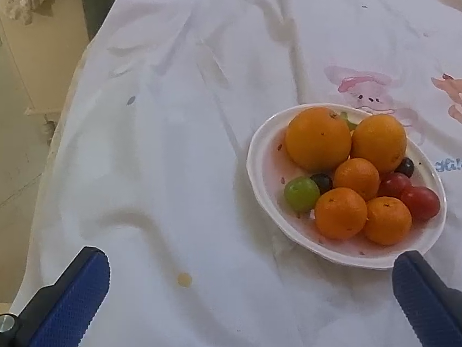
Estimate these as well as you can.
- If the photo were cut vertically halfway between the green grape at (x=300, y=193) and the cherry tomato at (x=421, y=200), would the cherry tomato at (x=421, y=200) be on the left or right piece?
= right
- Would the cherry tomato at (x=421, y=200) get closer to the centre if the camera's view shifted right?
= yes
